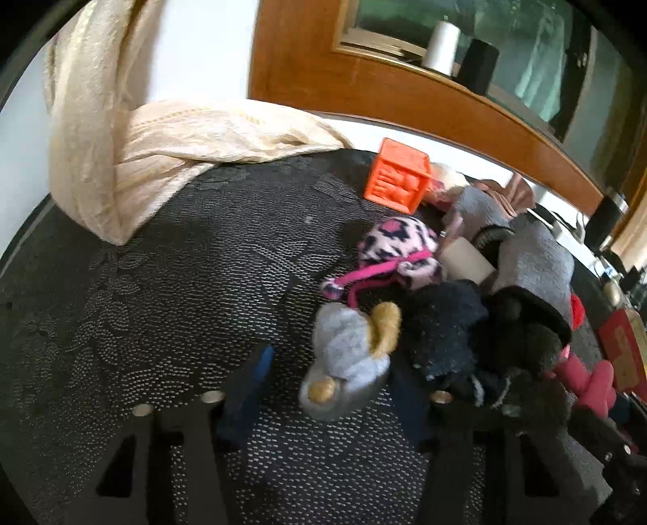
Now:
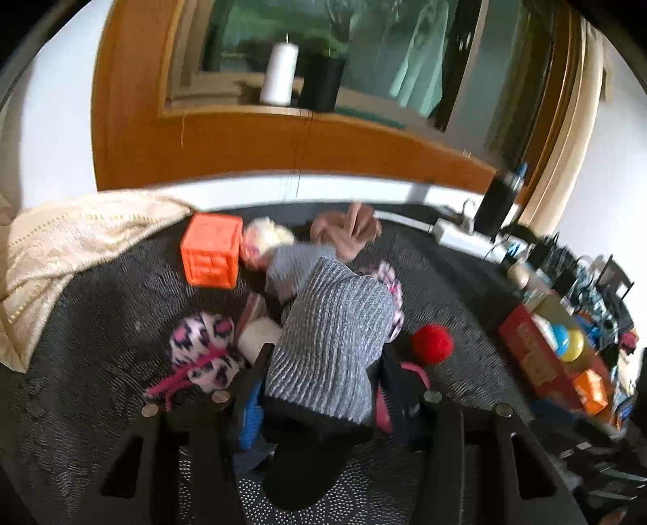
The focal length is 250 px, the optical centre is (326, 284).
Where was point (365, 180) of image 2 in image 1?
[499, 167]
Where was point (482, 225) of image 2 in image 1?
[588, 238]
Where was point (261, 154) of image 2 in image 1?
[421, 114]
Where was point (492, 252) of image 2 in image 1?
[594, 266]
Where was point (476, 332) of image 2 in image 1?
[586, 323]
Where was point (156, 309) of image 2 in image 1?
[330, 211]
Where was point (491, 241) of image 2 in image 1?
[594, 256]
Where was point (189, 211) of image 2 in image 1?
[343, 146]
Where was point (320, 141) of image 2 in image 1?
[472, 118]
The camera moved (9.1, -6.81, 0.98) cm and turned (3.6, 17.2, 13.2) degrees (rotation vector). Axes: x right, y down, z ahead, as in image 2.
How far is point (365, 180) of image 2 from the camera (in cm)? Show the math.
In image 1: (499, 167)
Lens distortion: too large to triangulate
Estimated depth ≈ 47.7 cm
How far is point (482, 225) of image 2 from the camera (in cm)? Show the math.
In image 1: (588, 238)
Lens distortion: too large to triangulate
Estimated depth ≈ 47.4 cm
